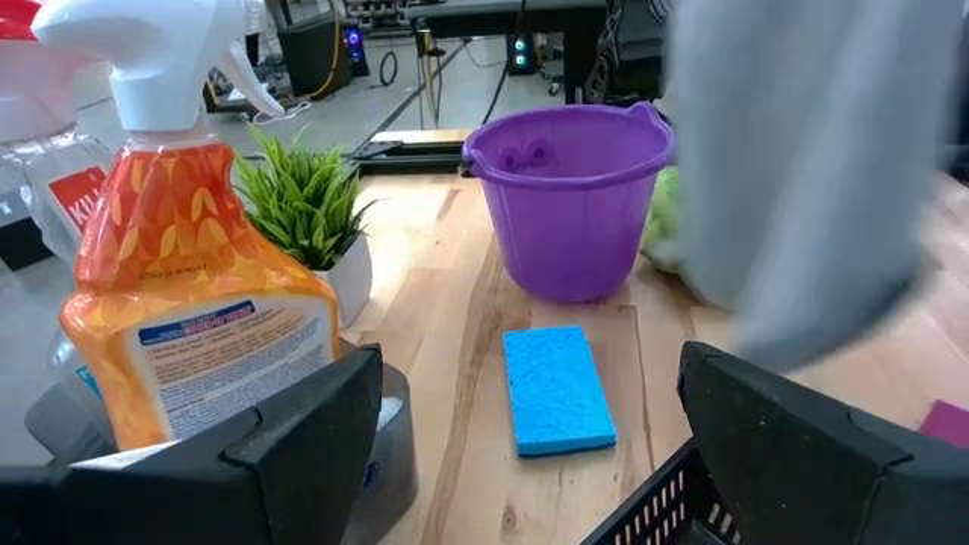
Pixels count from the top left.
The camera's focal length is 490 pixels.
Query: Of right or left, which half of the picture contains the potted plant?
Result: Left.
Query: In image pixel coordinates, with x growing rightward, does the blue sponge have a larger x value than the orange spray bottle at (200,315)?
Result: Yes.
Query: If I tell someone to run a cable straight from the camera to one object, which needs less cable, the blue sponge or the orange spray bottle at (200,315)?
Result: The orange spray bottle.
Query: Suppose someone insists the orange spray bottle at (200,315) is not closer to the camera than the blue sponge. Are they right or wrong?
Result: Wrong.
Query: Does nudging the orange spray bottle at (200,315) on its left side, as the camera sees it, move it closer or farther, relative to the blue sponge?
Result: Closer.
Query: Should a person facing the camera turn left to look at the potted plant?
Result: No.
